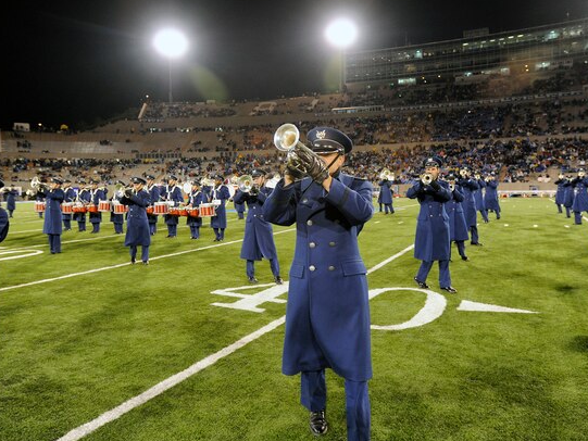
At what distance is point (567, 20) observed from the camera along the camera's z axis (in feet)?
204

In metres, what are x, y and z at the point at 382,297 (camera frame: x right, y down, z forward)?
(1.42, 1.23, 6.80)

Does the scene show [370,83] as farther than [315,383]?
Yes

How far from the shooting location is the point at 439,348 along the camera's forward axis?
15.3 ft

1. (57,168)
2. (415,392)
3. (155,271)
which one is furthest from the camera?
(57,168)

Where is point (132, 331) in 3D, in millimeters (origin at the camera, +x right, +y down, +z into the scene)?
(-2061, 1417, 5533)

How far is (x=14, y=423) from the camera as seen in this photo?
11.4 feet

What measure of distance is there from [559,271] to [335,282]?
25.0 ft

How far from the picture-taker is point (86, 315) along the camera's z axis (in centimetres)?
628

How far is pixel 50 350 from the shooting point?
4.99 metres

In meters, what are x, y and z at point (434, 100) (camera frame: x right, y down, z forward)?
(20.63, -17.67, 60.71)

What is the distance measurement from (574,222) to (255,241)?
14.3 meters

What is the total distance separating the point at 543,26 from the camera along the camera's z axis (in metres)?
59.5

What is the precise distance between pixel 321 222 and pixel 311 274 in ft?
1.14

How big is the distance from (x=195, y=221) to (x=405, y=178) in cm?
2954

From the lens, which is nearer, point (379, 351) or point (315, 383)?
point (315, 383)

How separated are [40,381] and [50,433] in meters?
1.09

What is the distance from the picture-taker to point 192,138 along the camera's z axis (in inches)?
2459

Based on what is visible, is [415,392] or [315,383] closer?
[315,383]

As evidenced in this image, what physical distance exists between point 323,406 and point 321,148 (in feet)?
6.22

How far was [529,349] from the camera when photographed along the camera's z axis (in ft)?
15.1

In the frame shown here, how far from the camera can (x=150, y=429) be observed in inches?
129

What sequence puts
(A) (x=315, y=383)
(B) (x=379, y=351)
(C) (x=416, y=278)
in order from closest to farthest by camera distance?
(A) (x=315, y=383) → (B) (x=379, y=351) → (C) (x=416, y=278)
